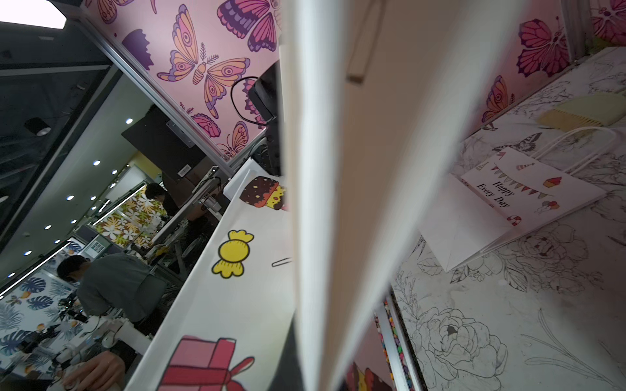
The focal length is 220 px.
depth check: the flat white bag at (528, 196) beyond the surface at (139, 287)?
no
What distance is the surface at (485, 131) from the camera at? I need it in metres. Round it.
~0.62 m
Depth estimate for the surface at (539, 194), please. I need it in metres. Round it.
~0.42 m
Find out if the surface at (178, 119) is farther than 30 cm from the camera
yes
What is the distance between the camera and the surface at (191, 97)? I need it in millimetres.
~686 mm
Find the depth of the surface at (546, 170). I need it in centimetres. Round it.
~44 cm
